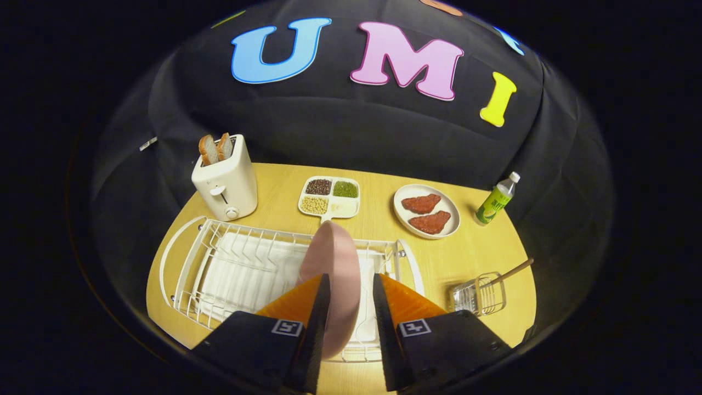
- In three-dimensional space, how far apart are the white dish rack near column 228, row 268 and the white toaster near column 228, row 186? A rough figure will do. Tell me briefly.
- Around 204 millimetres, point to point.
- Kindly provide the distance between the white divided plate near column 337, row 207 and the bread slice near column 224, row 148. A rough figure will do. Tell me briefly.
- Approximately 340 millimetres.
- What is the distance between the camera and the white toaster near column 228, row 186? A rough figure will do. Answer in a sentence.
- It's roughly 314 millimetres from the lens.
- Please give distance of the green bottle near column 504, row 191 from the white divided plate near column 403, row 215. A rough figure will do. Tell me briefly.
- Approximately 309 millimetres.
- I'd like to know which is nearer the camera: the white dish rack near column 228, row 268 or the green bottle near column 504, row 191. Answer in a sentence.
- The white dish rack is the nearer one.
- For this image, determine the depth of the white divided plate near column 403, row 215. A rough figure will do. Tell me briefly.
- Close to 465 millimetres.
